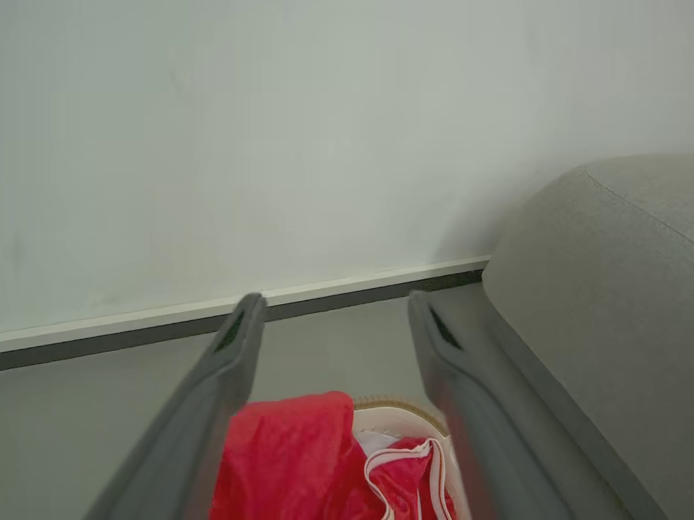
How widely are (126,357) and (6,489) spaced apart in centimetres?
20.2

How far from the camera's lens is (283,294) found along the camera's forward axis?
0.570 meters

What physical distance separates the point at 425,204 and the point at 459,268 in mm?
190

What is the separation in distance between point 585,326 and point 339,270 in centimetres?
34.8

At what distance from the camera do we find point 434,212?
0.595 metres

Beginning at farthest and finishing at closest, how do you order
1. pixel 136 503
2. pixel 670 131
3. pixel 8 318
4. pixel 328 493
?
pixel 670 131
pixel 8 318
pixel 328 493
pixel 136 503

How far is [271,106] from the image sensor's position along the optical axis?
0.392 metres

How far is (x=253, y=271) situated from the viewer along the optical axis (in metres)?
0.532

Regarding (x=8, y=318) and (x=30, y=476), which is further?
(x=8, y=318)

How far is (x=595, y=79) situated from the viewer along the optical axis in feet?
1.761

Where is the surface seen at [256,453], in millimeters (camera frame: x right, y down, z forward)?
(-79, 170, 296)

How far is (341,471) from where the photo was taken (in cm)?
32.6

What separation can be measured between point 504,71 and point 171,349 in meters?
0.619

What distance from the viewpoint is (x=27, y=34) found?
0.276 meters

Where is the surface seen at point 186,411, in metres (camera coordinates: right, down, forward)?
(-0.030, 0.029, 0.064)

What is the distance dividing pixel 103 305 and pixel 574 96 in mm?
750

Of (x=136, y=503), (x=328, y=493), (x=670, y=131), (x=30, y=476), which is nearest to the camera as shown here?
(x=136, y=503)

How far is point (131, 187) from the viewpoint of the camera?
38.7cm

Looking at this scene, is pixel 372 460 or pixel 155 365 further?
pixel 155 365

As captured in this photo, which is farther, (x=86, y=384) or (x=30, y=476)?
(x=86, y=384)

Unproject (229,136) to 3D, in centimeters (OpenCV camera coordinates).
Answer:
(-13.2, -13.9, 39.4)

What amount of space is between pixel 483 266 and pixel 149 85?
2.052 feet

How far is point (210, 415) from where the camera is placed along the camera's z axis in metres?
0.065
